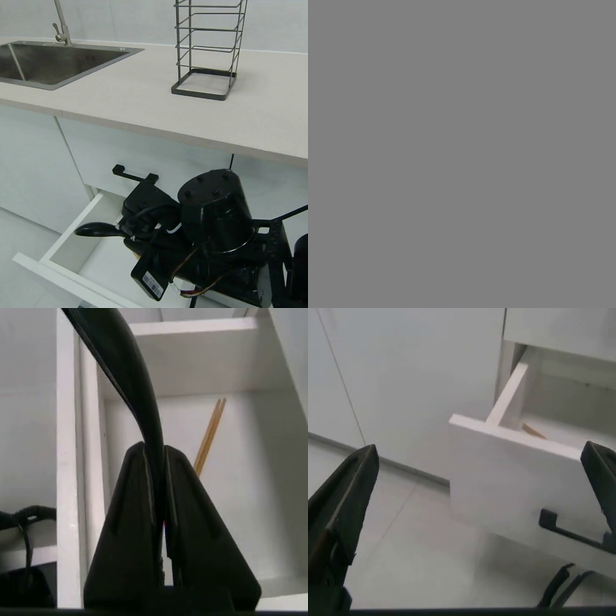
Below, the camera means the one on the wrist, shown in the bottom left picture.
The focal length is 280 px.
[request] Is the drawer located at (306, 479) less than 85 centimetres out from the lens?
a: Yes
b: No
[reply] a
[request] Hey, which is nearer the camera, the surface at (14, 348) or the surface at (297, 481)?
a: the surface at (14, 348)
b: the surface at (297, 481)
[reply] b
[request] Camera-to-surface at (245, 443) range?
a: 44.0 centimetres
b: 76.1 centimetres
[reply] a
[request] Range to the surface at (252, 508)?
a: 40.7 centimetres
b: 27.3 centimetres
c: 18.3 centimetres
[reply] a
[request] Where along the depth axis is the surface at (129, 419), counting from the camera?
a: 92.6 centimetres
b: 19.7 centimetres
c: 9.1 centimetres
d: 42.7 centimetres
[reply] d
[request] In this picture, how far from the camera is the surface at (15, 362)?
a: 87.4 centimetres
b: 186.9 centimetres
c: 127.8 centimetres
[reply] a
